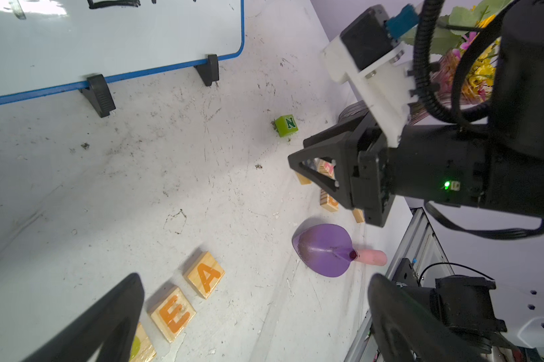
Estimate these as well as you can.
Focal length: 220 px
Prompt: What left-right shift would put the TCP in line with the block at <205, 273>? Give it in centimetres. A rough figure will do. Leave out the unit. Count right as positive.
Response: -5

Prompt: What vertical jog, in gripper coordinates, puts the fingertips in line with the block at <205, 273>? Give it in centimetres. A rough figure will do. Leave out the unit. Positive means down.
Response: 11

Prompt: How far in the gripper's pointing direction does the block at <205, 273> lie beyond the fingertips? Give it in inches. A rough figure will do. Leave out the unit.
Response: 4

